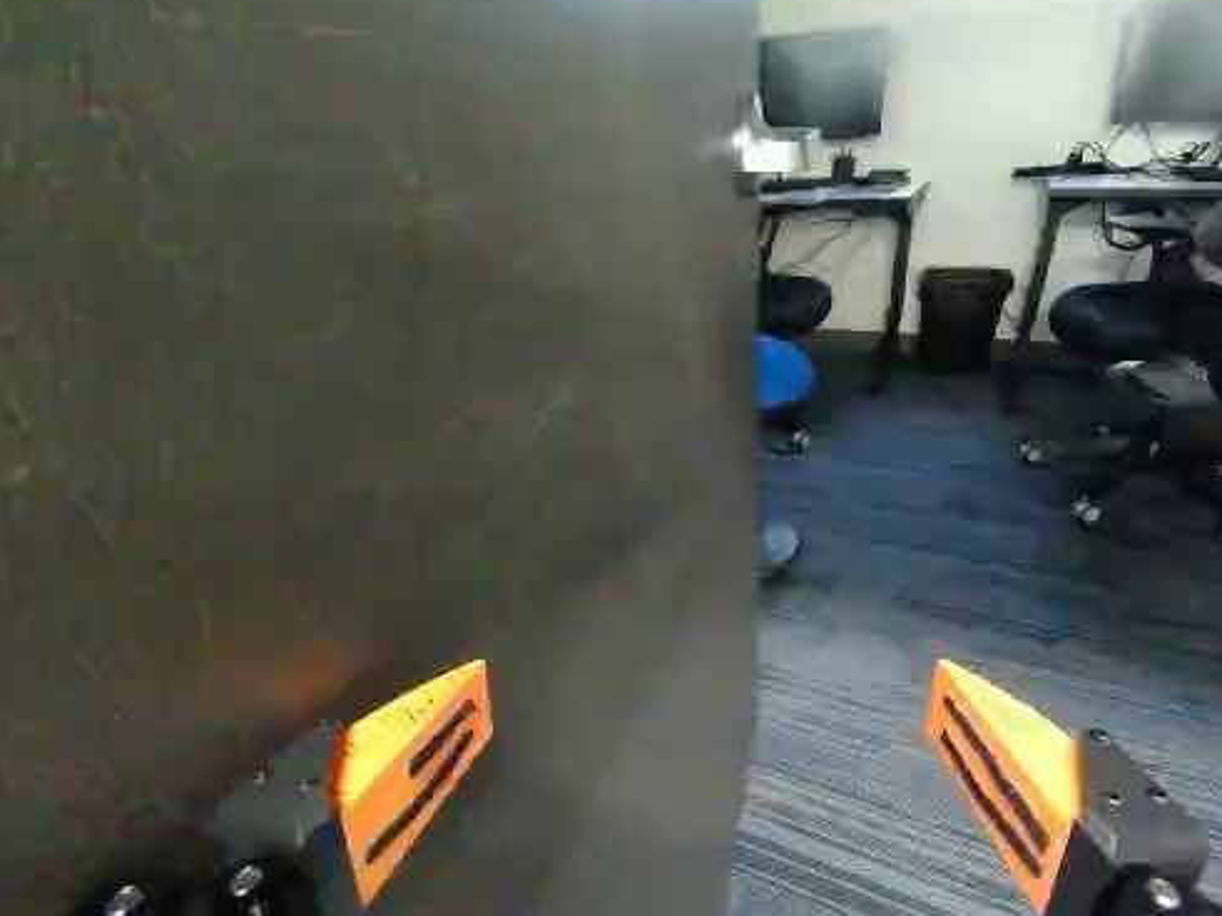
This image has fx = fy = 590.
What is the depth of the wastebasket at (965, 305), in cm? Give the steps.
True size ≈ 42.7 cm
Edge pixels: (965, 270), (965, 372)
Size in the image = 372 - 270 = 102 px
Distance = focal length * true size / size in the image = 590 * 42.7 / 102 = 247.0 cm
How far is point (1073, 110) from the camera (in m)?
2.17
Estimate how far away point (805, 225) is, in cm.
279.7
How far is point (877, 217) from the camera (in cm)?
266.7
